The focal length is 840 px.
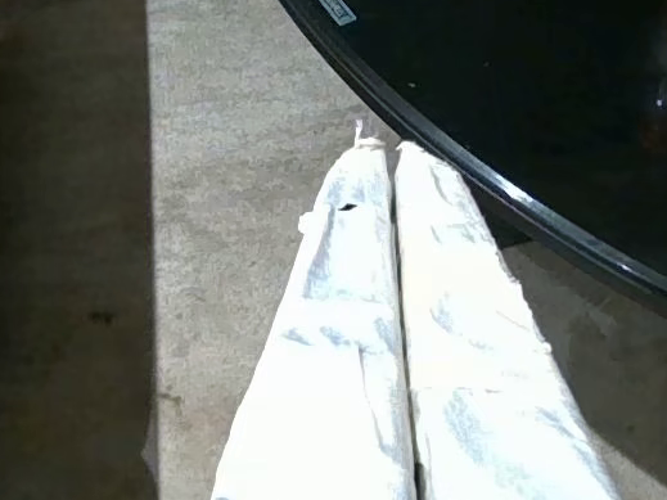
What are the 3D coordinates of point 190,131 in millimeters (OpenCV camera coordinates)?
(-157, -129, 905)

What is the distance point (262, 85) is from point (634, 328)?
46.7 centimetres

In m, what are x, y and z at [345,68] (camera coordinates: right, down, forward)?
(0.005, -0.083, 0.382)

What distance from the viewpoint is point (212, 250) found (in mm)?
829

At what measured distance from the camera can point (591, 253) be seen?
327 millimetres

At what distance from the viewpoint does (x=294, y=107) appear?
0.92m

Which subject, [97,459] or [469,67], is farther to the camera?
[97,459]

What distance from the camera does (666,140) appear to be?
35.6cm

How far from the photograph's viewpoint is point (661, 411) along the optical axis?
73.3 cm

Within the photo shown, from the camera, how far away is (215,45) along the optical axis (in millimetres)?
968

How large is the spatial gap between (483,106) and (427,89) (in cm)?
2.6

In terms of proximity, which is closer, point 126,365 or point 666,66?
point 666,66

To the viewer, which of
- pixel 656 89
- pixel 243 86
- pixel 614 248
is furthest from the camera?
pixel 243 86

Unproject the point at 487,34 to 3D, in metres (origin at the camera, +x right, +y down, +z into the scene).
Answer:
(0.072, -0.101, 0.389)

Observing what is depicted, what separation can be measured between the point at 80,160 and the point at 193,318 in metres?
0.23

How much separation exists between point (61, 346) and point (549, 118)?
566 millimetres

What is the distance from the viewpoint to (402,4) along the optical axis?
0.40 metres

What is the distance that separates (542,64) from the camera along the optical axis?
37.8 centimetres

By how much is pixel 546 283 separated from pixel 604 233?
480 mm

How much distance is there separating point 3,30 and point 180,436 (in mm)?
570

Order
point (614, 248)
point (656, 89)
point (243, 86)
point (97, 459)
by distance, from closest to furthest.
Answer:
1. point (614, 248)
2. point (656, 89)
3. point (97, 459)
4. point (243, 86)

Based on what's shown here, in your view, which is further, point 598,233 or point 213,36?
point 213,36

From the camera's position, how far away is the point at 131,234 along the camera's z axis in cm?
84.1
